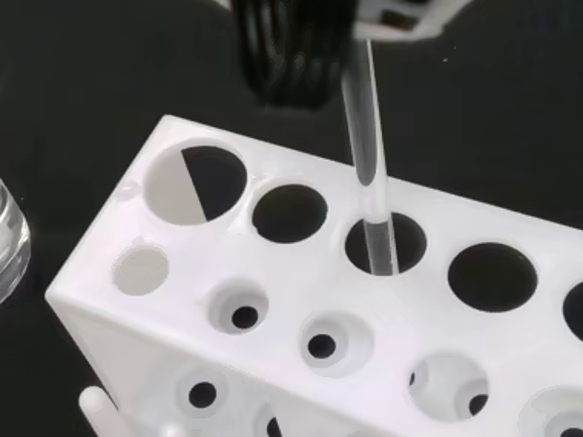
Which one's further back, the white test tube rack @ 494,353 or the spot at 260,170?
spot at 260,170
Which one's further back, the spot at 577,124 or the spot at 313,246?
spot at 577,124
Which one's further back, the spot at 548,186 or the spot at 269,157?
spot at 548,186
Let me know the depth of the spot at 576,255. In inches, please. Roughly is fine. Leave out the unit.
10
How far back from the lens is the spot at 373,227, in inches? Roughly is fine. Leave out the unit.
10
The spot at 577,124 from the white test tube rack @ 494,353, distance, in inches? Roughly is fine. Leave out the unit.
7
